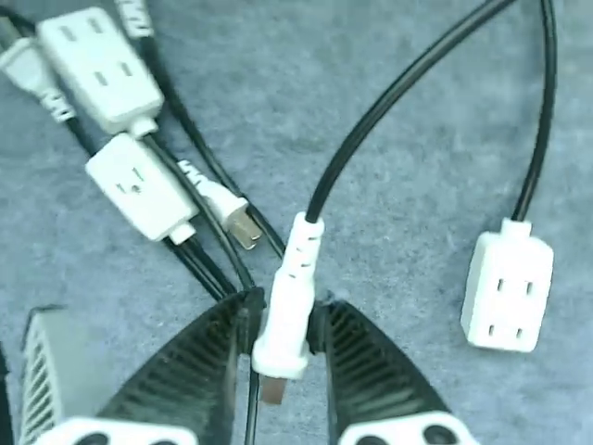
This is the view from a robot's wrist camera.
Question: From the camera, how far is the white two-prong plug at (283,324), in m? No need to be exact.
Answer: 0.12 m

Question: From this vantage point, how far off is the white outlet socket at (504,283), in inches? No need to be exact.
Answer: 7 in

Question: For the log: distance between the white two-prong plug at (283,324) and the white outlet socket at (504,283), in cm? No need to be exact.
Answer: 11 cm

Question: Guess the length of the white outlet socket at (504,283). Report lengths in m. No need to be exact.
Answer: 0.06 m

